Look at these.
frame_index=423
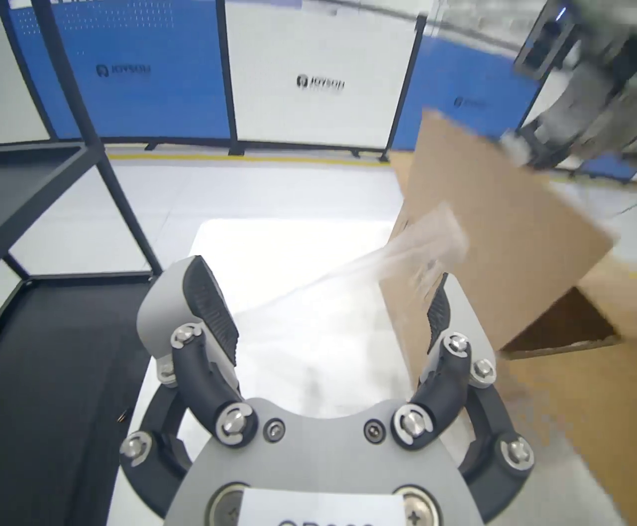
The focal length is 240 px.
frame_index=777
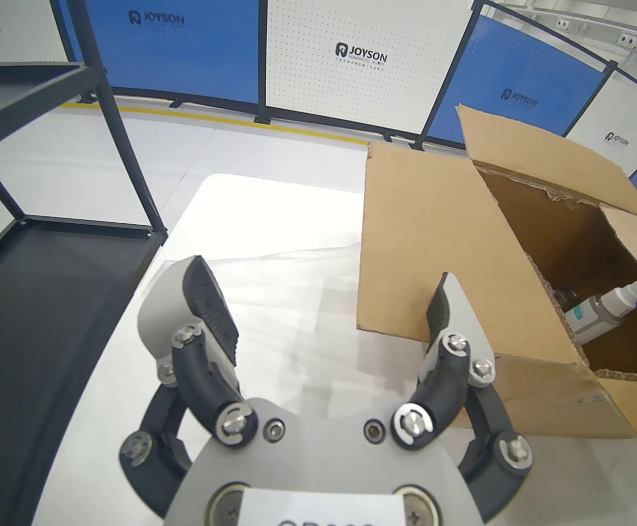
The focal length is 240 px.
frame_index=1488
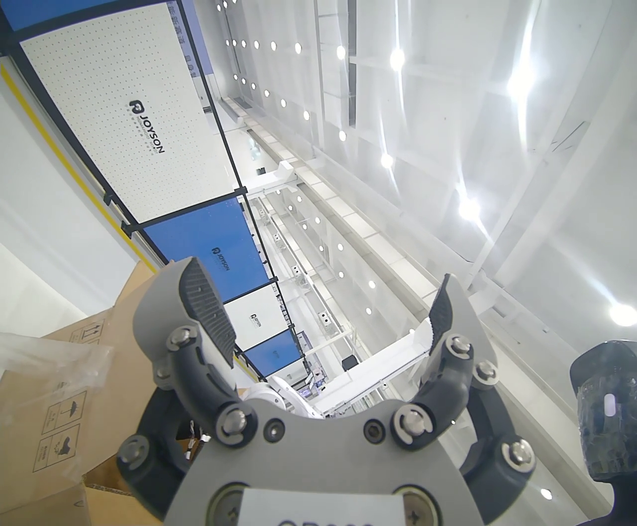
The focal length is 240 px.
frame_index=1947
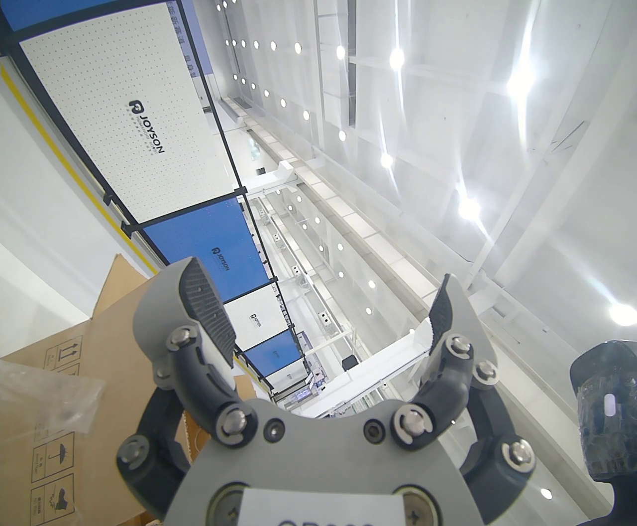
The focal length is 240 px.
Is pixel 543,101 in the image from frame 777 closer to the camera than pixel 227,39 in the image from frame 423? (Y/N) N.
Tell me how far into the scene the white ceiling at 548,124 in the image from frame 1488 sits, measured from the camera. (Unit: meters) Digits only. 3.87
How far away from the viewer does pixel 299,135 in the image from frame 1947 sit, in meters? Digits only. 11.13
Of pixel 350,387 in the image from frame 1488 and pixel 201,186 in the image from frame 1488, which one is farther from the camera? pixel 350,387 in the image from frame 1488
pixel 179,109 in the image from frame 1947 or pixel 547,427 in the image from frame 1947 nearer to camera pixel 179,109 in the image from frame 1947
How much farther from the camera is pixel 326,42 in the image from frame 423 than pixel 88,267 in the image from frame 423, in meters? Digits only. 0.64
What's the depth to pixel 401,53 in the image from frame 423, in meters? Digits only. 1.87
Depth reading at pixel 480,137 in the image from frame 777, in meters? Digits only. 0.29
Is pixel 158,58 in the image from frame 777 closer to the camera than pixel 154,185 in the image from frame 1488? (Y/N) Y.
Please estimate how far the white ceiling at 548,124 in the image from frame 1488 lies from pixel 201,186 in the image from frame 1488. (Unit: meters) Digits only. 5.67
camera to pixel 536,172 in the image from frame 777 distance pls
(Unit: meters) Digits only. 0.27
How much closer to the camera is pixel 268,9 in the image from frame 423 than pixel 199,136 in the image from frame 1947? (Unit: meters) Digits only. 0.43
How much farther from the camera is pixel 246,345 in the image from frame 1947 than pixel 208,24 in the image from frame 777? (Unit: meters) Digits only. 2.74
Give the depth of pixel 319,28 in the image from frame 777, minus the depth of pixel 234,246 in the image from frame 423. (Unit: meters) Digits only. 1.17
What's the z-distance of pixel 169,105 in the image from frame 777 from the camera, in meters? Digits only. 1.98
